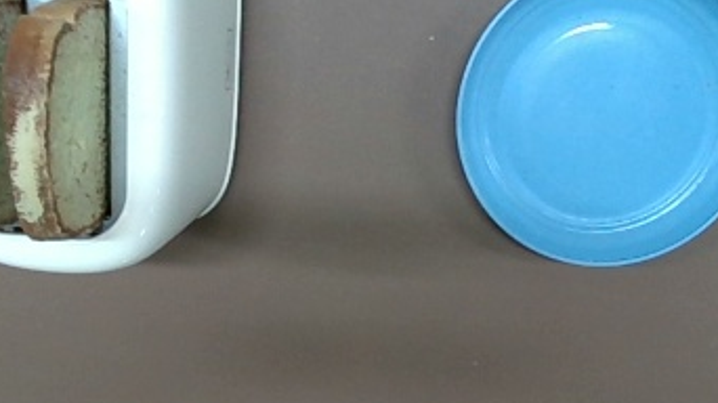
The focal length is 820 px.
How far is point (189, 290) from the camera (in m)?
0.595
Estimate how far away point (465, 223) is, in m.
0.571
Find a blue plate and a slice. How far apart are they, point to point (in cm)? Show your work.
Blue plate: at (614, 87), depth ≈ 53.6 cm
Slice: at (57, 45), depth ≈ 33.6 cm
Gap across the image ≈ 29.3 cm
Depth gap = 53.6 − 33.6 = 20.0 cm
Total distance = √(gap across the image² + depth gap²) = √(29.3² + 20.0²) = 35.5 cm
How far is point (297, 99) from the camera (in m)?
0.555
